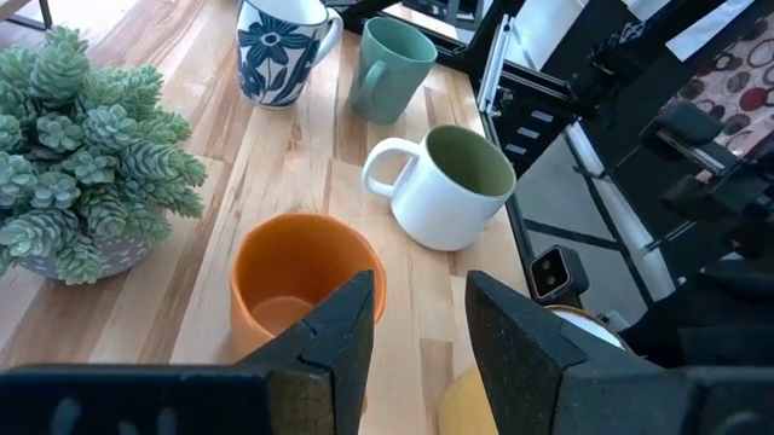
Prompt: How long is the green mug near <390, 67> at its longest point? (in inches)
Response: I'd put the green mug near <390, 67> at 4.9 in.

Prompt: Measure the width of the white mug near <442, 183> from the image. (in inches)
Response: Looks like 4.6 in.

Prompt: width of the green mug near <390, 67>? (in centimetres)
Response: 7.7 cm, roughly.

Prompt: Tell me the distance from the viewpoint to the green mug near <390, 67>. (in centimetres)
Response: About 43.4 cm from the camera.

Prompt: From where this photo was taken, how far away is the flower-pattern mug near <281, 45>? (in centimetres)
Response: Its depth is about 37.7 cm.

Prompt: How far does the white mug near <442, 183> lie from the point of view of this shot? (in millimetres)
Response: 339 mm from the camera.

